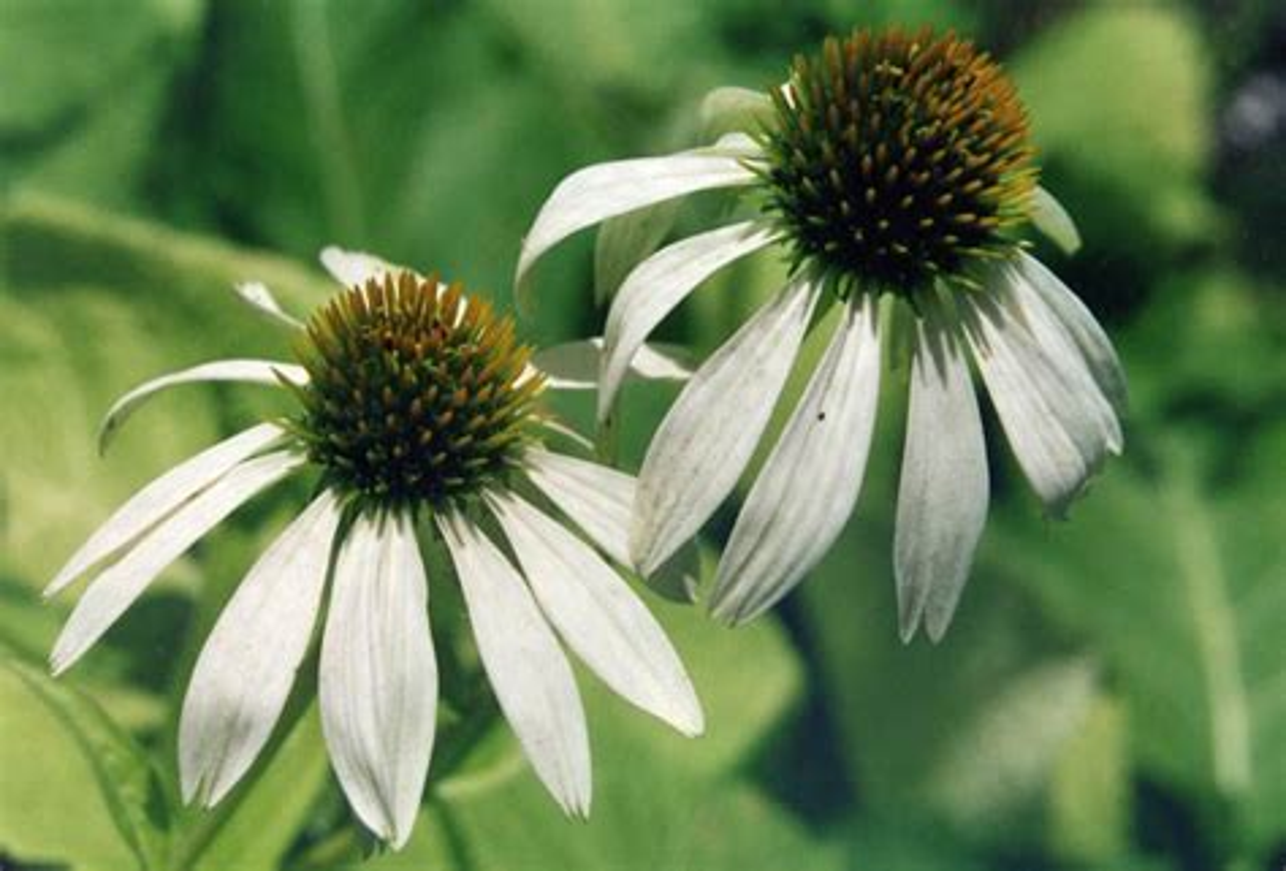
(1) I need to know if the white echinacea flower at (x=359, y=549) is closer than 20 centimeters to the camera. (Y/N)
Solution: N
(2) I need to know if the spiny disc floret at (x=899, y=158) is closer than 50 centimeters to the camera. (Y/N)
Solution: Y
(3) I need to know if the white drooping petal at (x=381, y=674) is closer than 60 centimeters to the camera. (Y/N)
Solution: Y
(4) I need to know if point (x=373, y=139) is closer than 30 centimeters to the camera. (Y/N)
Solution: N
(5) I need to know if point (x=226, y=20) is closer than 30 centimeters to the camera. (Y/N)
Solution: N
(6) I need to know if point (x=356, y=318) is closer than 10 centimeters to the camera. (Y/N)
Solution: N
